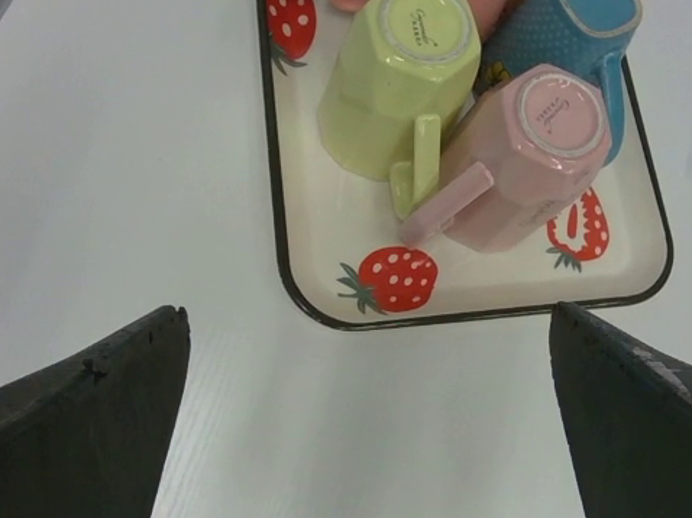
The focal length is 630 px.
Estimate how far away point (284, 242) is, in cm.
36.7
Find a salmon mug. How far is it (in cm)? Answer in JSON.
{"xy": [524, 154], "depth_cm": 30.9}
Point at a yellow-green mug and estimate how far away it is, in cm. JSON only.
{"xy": [408, 55], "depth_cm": 30.8}
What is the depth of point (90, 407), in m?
0.096
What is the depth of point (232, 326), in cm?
36.6
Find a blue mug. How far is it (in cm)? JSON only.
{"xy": [571, 26], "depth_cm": 34.5}
